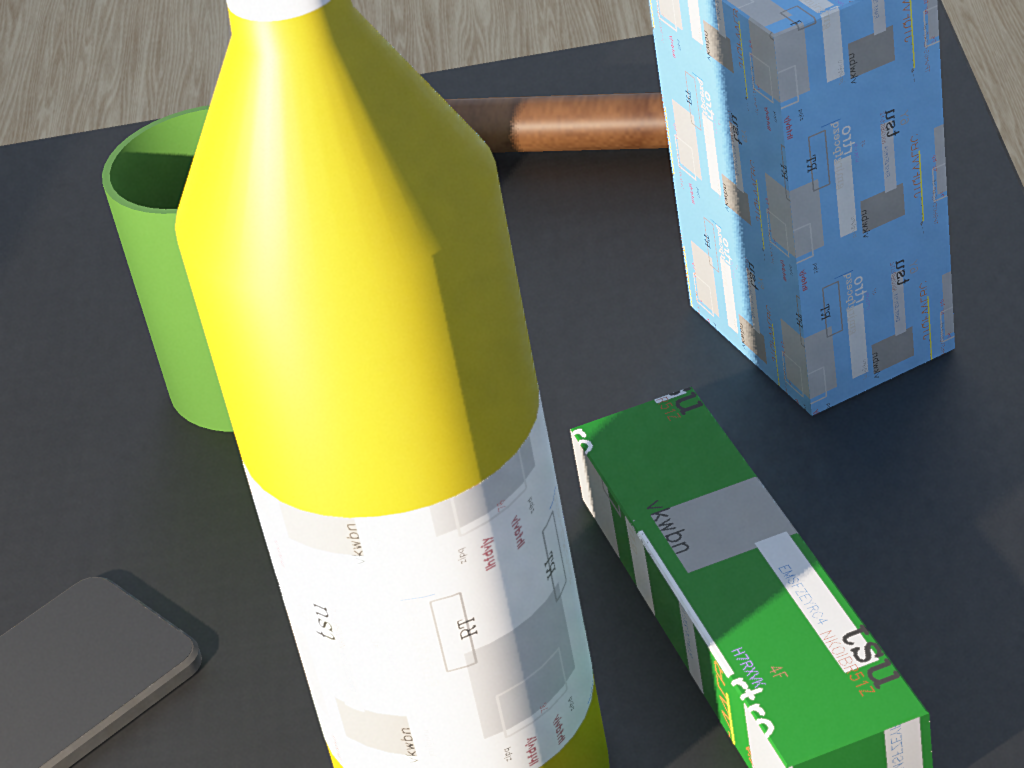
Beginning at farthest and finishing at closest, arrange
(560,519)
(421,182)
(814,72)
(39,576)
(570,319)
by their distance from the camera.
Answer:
1. (570,319)
2. (39,576)
3. (814,72)
4. (560,519)
5. (421,182)

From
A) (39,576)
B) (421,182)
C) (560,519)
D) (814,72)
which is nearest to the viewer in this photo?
(421,182)

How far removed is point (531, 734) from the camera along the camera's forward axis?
708 millimetres

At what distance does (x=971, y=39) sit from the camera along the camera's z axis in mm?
2230

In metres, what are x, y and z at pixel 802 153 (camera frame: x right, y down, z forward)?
(0.102, -0.081, 0.821)

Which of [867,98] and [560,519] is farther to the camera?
[867,98]

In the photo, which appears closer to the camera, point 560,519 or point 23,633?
point 560,519

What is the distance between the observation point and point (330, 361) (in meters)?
0.610

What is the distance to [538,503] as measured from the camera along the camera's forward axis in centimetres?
67.4

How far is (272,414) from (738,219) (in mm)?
297

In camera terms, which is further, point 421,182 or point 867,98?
point 867,98

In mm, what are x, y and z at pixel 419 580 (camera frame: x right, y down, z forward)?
(-26, 55, 658)

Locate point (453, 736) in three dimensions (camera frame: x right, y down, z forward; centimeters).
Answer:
(-1.7, 10.5, 69.7)

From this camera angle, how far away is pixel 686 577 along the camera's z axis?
30.69 inches

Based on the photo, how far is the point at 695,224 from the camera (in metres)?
0.917

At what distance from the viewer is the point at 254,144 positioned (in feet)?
1.947

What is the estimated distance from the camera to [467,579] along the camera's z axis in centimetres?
66.3

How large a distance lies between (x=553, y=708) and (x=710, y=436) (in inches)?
6.23

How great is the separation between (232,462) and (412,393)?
0.316 meters

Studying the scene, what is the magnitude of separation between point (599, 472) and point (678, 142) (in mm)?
146

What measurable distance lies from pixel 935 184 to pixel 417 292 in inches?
12.43

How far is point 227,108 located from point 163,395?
0.382 metres

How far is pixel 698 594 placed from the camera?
2.533ft
